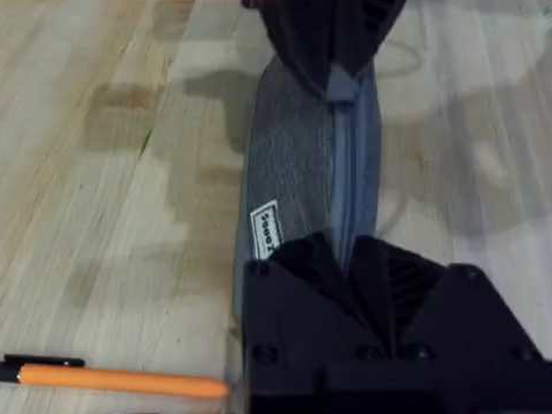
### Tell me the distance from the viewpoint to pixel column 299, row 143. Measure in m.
Roughly 0.231 m.

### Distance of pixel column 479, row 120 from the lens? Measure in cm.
Somewhere near 36.5 cm.

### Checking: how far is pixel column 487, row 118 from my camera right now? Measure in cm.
I'd estimate 36.8 cm.

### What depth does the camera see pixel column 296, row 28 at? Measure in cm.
Estimated at 20.6 cm.

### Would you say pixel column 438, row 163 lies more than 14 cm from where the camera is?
Yep

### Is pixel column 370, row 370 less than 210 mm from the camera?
Yep

